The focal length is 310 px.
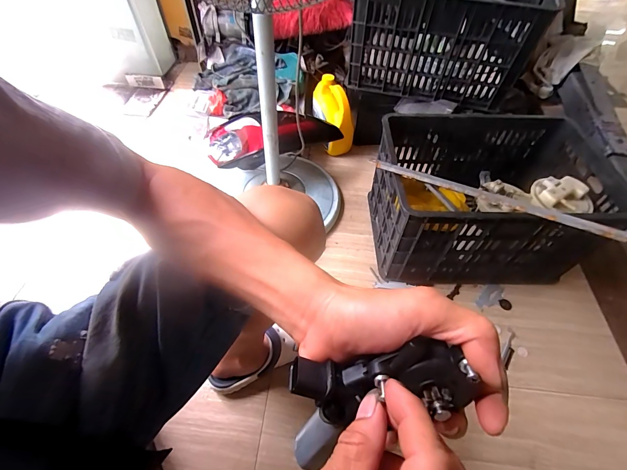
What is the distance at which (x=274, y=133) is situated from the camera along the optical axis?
30.12 inches

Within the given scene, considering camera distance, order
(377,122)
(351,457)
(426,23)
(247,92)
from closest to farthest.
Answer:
(351,457)
(426,23)
(247,92)
(377,122)

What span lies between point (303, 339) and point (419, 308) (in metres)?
0.083

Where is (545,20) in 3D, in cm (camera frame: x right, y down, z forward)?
(53.2, -49.2, 72.2)

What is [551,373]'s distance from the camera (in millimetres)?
694

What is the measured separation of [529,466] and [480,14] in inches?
38.19

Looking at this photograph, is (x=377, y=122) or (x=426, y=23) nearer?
(x=426, y=23)

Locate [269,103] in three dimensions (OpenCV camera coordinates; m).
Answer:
(-0.098, -0.294, 0.704)

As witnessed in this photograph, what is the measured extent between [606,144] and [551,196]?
0.636 m

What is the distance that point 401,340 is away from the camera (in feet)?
0.587

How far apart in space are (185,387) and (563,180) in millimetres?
811

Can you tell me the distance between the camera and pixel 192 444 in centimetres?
60.8

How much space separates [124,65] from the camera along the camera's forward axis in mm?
1404

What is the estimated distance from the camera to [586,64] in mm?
1290

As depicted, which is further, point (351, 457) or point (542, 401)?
point (542, 401)

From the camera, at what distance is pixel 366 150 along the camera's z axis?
45.01 inches

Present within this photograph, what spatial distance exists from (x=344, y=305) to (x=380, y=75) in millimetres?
941

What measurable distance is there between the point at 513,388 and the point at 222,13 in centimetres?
135.3

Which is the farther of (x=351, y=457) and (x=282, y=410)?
(x=282, y=410)

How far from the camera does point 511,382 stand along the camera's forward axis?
67.9cm

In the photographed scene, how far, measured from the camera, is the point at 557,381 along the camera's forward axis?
26.88 inches

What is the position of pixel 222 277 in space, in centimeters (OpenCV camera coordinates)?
(-7.4, 3.5, 25.8)

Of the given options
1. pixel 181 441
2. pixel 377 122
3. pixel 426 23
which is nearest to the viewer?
pixel 181 441
